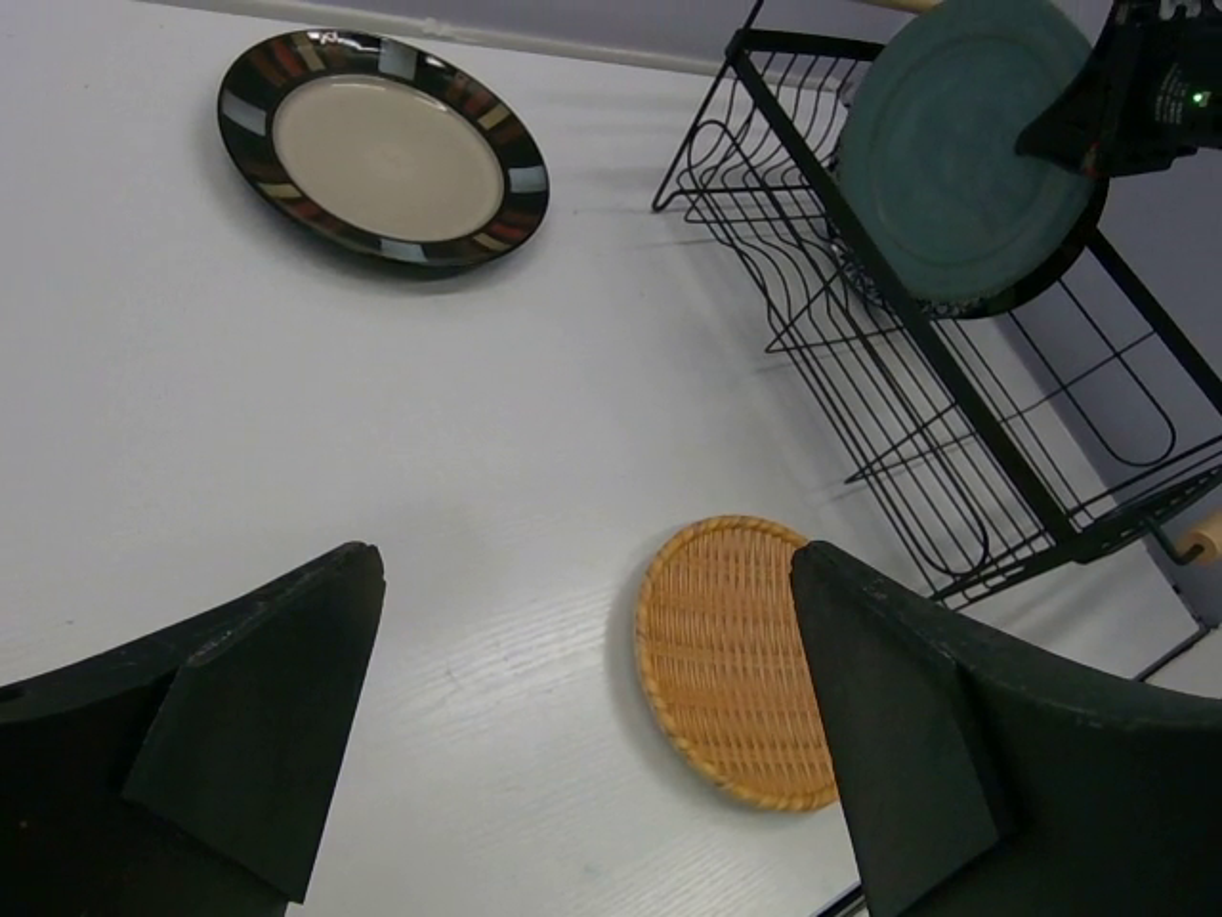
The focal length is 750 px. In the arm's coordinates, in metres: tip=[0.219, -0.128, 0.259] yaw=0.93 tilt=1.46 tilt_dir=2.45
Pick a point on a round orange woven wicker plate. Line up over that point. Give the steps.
Round orange woven wicker plate: at (728, 686)
Where the gripper would land: (388, 769)
Gap right in the image: about 0.185 m
Gap up in the image: about 0.057 m
Image right, in the arm's axes = (cos(yaw), sin(yaw)) = (cos(0.93), sin(0.93)) = (0.598, 0.802)
Image up, in the arm's axes = (-sin(yaw), cos(yaw)) = (-0.802, 0.598)
Move = gap right * image right + gap up * image up = 0.185 * (0.598, 0.802) + 0.057 * (-0.802, 0.598) = (0.065, 0.182) m
Goal = tip + move = (0.219, -0.128) + (0.065, 0.182) = (0.284, 0.054) m
Distance to move = sqrt(0.065^2 + 0.182^2) = 0.193 m
Lined up before moving (within 0.02 m)? 0.193 >= 0.02, so no
